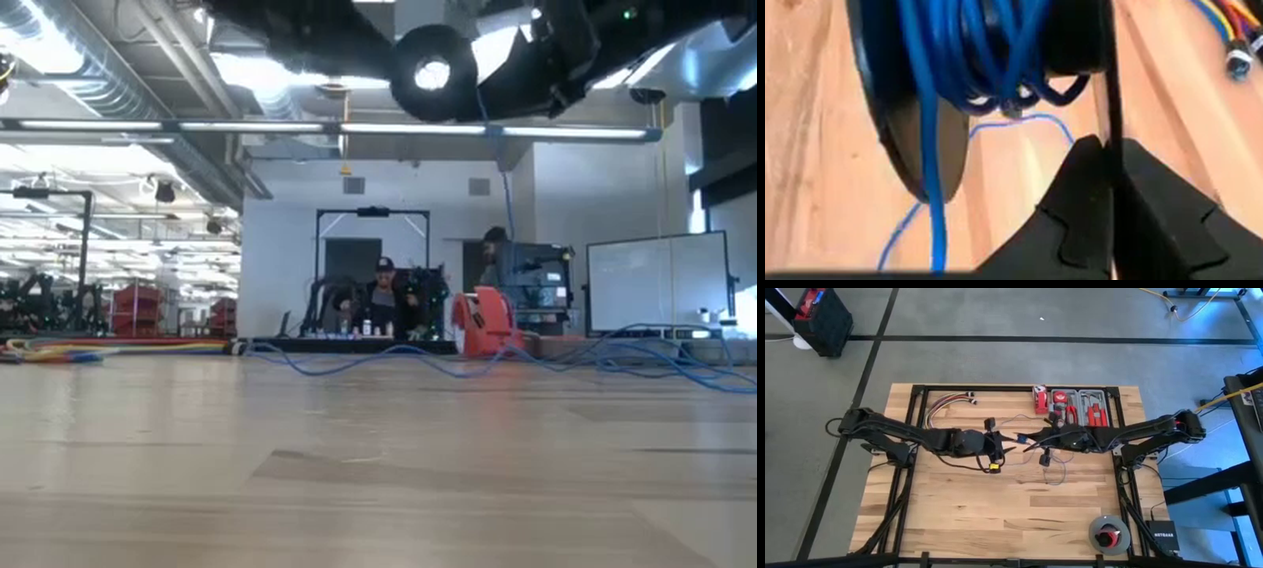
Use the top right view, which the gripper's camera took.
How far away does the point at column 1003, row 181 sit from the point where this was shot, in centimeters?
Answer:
About 35.3 centimeters.
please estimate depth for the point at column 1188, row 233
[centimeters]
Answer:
About 6.7 centimeters.
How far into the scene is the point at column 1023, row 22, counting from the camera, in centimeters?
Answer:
About 10.2 centimeters.
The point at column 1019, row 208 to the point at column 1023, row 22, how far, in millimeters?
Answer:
About 248 millimeters.
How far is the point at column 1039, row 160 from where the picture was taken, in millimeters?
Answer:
About 368 millimeters.
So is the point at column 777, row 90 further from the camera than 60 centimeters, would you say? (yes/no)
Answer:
No.
